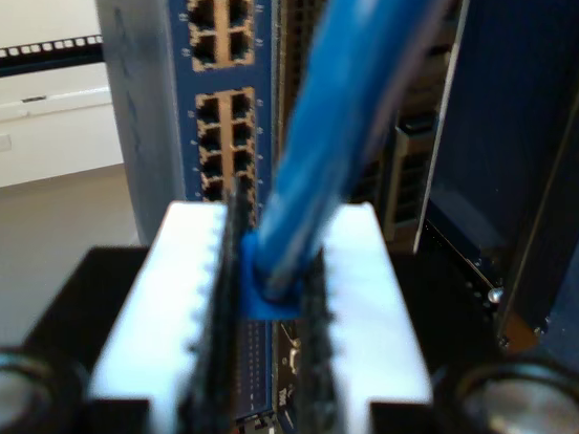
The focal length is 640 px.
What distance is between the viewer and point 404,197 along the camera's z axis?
370mm

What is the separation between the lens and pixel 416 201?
14.66 inches

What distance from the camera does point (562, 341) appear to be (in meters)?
0.463

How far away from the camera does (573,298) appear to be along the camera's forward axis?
17.37 inches

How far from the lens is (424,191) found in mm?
370

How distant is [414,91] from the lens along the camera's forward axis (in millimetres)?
345

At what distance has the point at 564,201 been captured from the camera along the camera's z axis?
41.9 centimetres

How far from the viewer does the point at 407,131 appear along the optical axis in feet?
1.148

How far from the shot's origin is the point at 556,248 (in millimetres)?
437
